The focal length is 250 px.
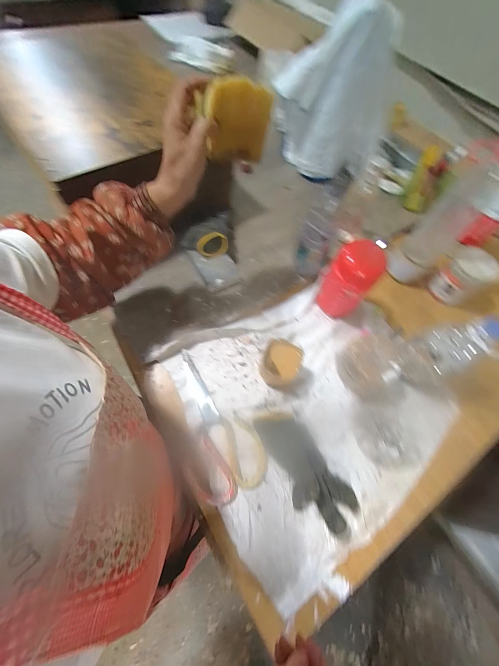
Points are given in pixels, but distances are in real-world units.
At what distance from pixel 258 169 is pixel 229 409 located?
648mm

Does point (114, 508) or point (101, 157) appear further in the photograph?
point (101, 157)

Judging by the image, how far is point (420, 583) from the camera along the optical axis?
102.5 cm

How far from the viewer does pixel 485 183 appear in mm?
406

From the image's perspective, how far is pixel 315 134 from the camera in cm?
57.6

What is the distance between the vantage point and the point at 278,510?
36.9 cm

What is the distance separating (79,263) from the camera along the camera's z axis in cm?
33.0

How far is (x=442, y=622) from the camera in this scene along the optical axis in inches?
36.67

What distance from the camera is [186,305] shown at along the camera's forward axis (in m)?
0.49

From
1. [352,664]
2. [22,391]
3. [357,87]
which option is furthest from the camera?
[352,664]

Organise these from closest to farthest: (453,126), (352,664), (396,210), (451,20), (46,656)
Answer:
(46,656)
(396,210)
(451,20)
(352,664)
(453,126)

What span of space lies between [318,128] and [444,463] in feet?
2.29

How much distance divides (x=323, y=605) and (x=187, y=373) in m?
0.36

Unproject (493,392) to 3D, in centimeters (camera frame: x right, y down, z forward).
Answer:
(43.4, 10.5, 45.2)

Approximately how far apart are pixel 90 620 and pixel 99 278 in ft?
1.11

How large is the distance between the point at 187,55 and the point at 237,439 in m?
1.51

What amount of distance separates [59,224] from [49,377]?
0.750ft

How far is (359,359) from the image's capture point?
396 millimetres

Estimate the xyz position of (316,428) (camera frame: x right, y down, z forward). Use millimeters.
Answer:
(110, 157, 416)

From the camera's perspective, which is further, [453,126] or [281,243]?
[453,126]

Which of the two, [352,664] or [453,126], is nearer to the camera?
[352,664]

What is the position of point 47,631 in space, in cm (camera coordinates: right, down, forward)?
(-11.2, 16.6, 14.1)

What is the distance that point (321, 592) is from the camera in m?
0.33
